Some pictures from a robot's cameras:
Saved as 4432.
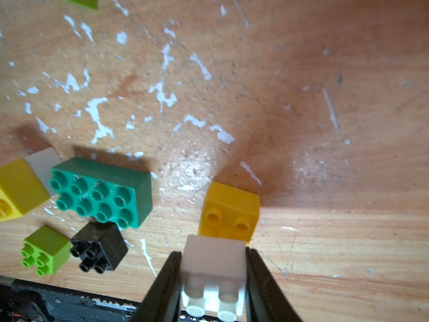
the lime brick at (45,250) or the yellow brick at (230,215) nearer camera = The yellow brick.
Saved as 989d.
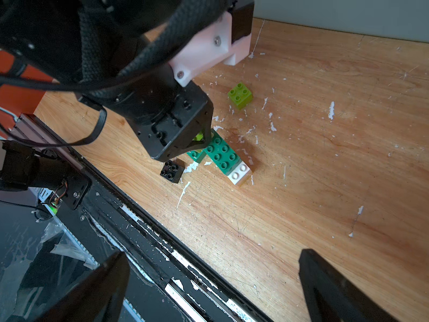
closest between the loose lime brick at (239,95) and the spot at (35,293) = The loose lime brick at (239,95).
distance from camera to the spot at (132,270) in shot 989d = 13.0in.
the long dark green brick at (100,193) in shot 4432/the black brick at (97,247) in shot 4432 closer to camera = The long dark green brick.
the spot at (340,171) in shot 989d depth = 10.2in.
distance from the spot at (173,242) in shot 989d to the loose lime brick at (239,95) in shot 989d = 10.6in.
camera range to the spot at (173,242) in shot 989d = 12.8in.
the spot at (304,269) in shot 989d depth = 3.7in.
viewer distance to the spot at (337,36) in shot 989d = 11.7in.
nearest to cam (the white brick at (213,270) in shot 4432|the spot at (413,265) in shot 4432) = The white brick at (213,270) in shot 4432.
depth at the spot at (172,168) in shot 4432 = 4.8in.
